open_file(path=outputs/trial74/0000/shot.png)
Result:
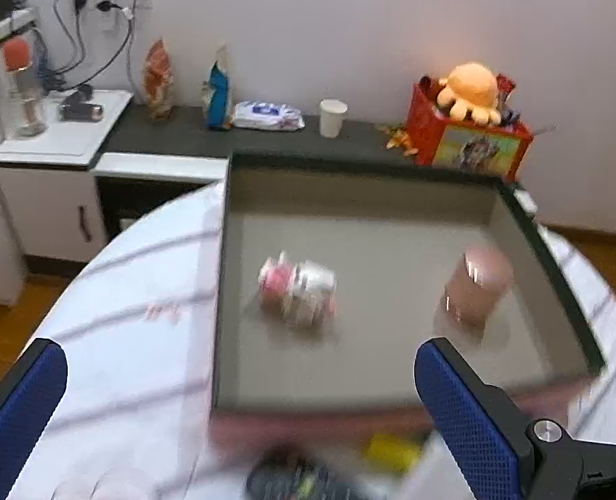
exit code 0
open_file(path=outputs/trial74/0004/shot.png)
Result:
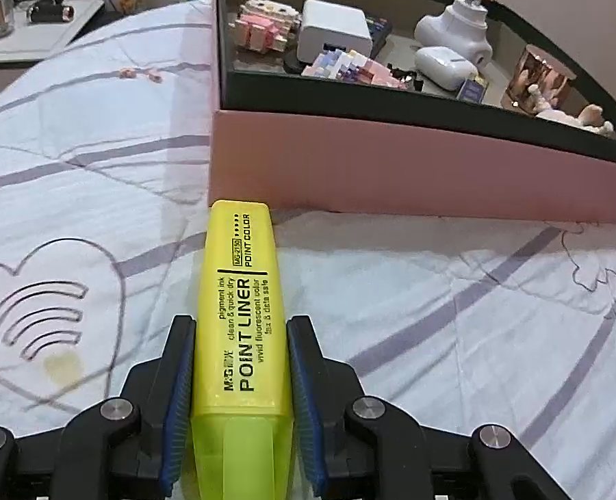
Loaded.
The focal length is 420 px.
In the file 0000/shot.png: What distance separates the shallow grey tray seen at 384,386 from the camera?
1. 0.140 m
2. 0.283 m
2
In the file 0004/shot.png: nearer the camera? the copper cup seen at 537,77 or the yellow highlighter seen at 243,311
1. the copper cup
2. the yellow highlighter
2
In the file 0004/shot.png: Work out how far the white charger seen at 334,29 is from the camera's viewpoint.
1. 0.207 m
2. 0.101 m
1
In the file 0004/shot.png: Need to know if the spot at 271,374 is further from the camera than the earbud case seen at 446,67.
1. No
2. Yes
1
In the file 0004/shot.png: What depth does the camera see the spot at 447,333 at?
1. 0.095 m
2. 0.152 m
2
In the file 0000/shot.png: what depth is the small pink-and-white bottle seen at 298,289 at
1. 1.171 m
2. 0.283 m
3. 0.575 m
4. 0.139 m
2
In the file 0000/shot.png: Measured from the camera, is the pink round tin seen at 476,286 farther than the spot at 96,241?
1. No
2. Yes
1
